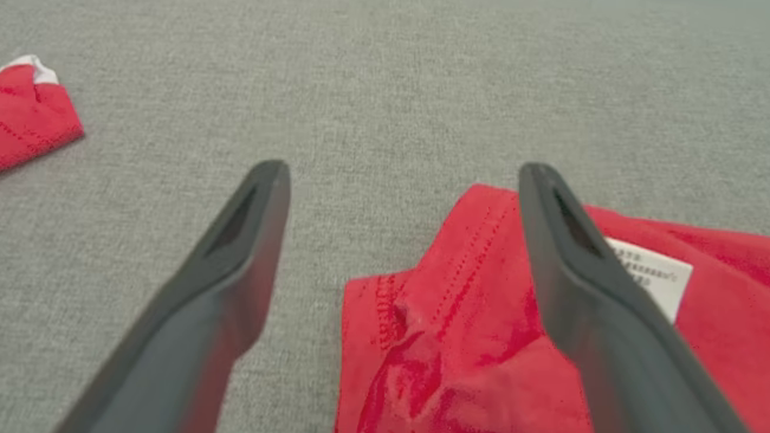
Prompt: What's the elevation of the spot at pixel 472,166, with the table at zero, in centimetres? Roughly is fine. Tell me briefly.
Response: Its height is 0 centimeters.

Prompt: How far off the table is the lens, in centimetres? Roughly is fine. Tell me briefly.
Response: The camera is at 17 centimeters.

